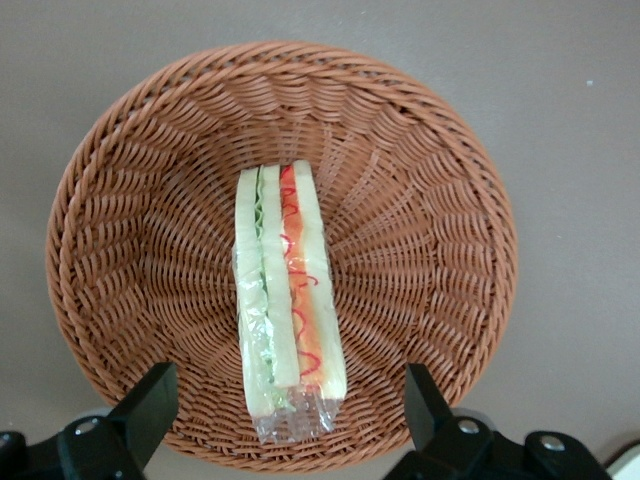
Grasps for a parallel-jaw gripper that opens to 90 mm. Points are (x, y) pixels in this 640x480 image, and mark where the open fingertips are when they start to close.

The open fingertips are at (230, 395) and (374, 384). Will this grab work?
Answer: Yes

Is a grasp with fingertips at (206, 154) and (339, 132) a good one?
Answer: No

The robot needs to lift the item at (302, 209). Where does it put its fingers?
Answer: [[227, 377], [368, 335]]

